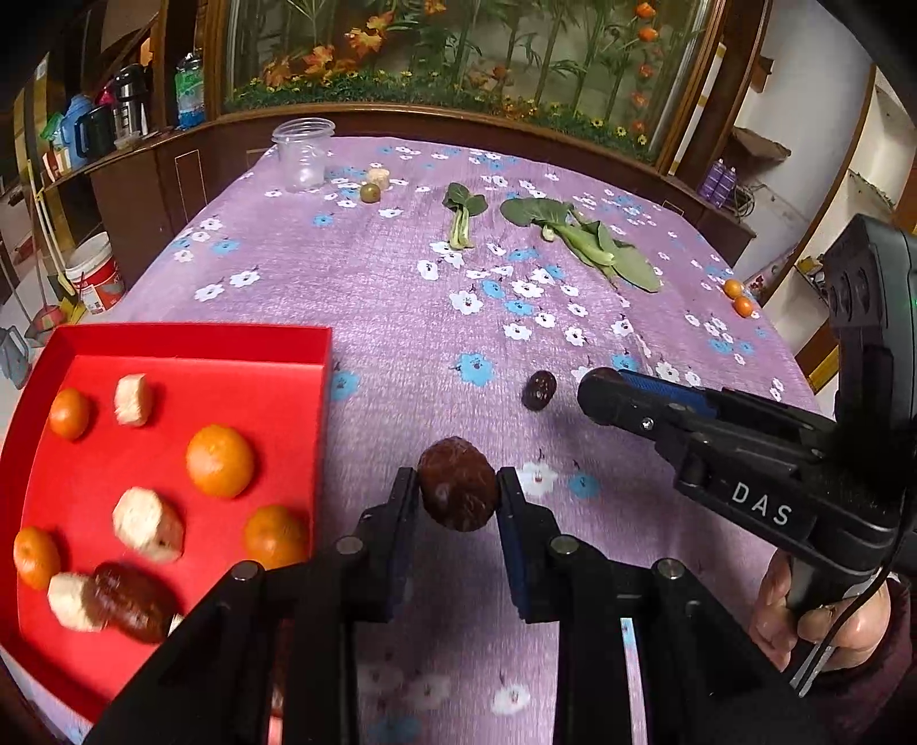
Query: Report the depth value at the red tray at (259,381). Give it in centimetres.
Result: 19.2
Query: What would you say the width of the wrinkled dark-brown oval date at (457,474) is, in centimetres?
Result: 2.5
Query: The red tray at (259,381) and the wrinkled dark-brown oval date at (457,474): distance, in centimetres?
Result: 14.9
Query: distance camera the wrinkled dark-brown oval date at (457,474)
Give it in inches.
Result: 4.3
